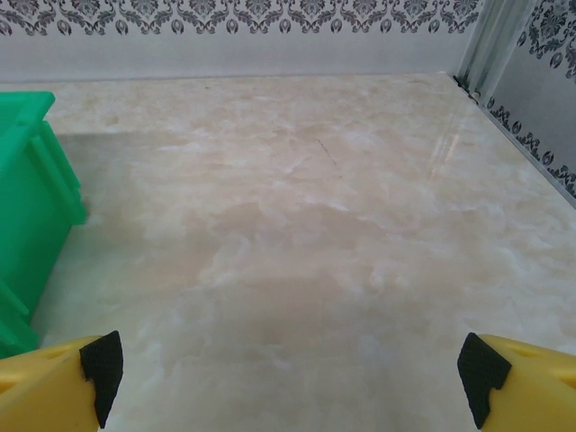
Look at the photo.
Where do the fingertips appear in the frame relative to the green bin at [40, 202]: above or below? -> below
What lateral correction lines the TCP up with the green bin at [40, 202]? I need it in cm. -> left 13.9 cm
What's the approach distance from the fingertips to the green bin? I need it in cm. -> approximately 11.3 cm
